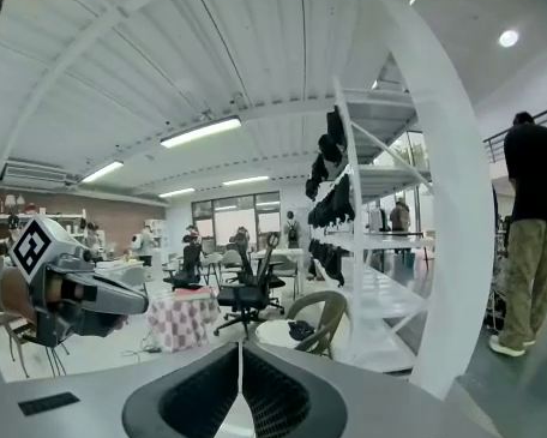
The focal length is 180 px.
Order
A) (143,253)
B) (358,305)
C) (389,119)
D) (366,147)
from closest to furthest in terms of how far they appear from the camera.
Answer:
1. (358,305)
2. (389,119)
3. (366,147)
4. (143,253)

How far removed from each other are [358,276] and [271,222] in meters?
3.76

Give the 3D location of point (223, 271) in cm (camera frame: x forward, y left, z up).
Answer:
(322.1, 93.5, -98.9)

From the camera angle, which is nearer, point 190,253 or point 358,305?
point 358,305

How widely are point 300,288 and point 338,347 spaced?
66.26 inches

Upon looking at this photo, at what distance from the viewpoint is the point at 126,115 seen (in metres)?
1.91

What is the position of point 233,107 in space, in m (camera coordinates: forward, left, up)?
(2.384, 0.512, 1.584)

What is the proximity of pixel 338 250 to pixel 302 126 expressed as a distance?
8.597 feet

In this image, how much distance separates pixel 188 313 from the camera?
1.06 m

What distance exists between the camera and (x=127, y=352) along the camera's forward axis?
43.07 inches

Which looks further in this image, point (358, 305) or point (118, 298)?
point (358, 305)

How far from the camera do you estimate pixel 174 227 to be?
14.210 feet

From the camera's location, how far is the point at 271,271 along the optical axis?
2136 millimetres

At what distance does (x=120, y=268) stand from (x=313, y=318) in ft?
8.44

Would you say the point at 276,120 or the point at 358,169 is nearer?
the point at 358,169

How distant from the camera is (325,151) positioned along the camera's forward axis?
126.1cm

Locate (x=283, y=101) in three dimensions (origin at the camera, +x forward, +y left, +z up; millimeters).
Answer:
(2412, -177, 1642)

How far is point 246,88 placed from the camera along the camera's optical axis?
2.07m

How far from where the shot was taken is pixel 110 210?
3.44 meters

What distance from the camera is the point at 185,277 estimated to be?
246.7 cm

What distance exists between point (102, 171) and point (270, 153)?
332.3cm

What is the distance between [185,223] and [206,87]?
3.34 meters

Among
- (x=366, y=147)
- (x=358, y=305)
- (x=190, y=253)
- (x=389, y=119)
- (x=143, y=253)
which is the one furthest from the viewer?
(x=143, y=253)
